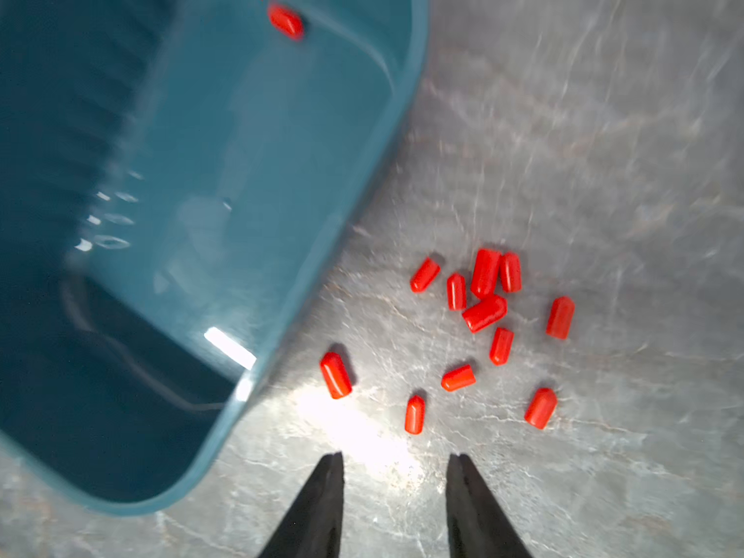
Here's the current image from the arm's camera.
> From the camera's perspective on the wrist, up or down to point at the dark teal storage box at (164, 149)? Reply in plain English.
The gripper, to aim squarely at the dark teal storage box, must move in the image up.
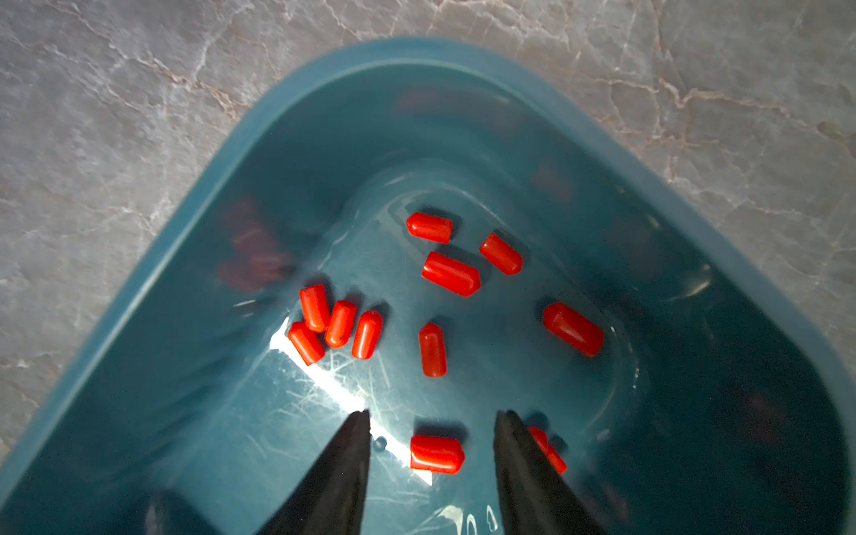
> From the camera's perspective on the wrist, up or down to point at the glossy round-cornered teal storage box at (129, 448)? Reply in plain English.
The gripper, to aim squarely at the glossy round-cornered teal storage box, must move in the image down.
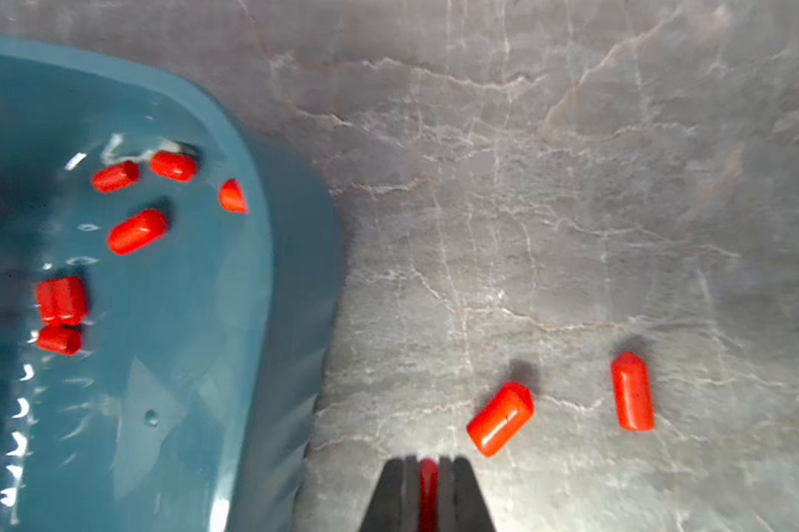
> From the camera's perspective on the wrist, up or down to point at the glossy round-cornered teal storage box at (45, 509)? Reply in plain English.
The gripper, to aim squarely at the glossy round-cornered teal storage box, must move in the image down.
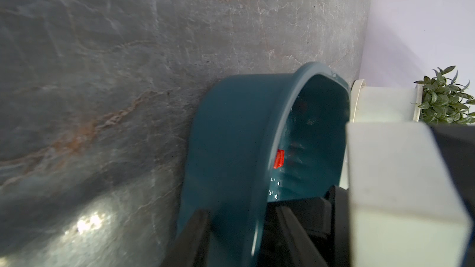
> From the camera's perspective on the wrist, up or down to point at the glossy round-cornered teal storage box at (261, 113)? Reply in plain English.
The gripper, to aim squarely at the glossy round-cornered teal storage box, must move in the image up.
